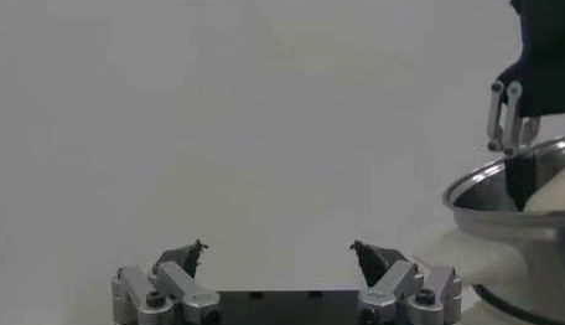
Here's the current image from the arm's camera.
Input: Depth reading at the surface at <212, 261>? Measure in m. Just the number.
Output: 0.66
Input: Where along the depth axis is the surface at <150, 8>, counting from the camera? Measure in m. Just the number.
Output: 0.64
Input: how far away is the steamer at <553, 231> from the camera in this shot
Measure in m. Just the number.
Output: 0.23
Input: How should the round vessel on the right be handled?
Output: Grip it gently by its rim and keep it level so nothing inside spills out.
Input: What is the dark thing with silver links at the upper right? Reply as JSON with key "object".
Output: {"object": "robot gripper"}
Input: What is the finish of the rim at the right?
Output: It is smooth, shiny metal.
